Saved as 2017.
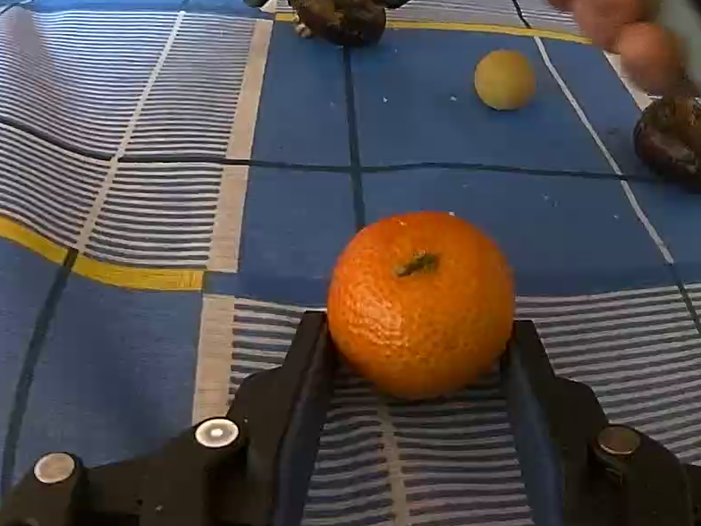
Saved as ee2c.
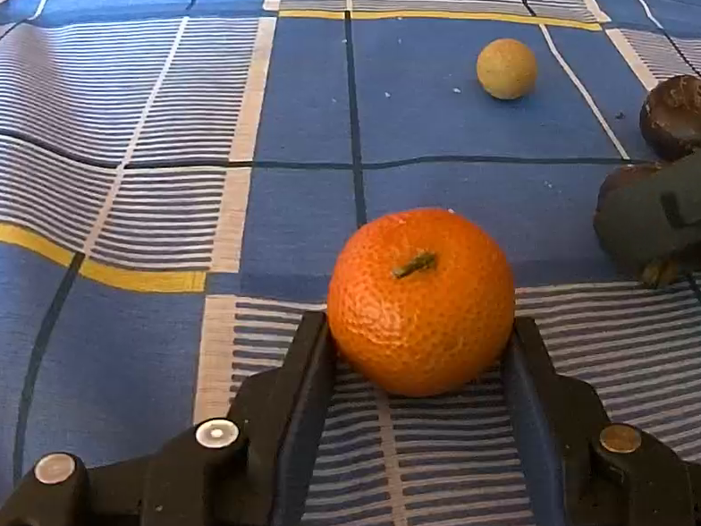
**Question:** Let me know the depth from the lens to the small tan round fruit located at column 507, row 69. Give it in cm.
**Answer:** 20.1 cm

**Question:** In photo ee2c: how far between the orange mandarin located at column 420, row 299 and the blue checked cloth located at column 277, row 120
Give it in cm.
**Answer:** 11.0 cm

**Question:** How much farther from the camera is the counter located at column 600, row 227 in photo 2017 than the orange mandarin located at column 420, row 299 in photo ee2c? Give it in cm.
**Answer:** 7.1 cm

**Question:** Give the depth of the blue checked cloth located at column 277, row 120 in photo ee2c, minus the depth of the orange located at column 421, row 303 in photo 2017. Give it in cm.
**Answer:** 8.8 cm

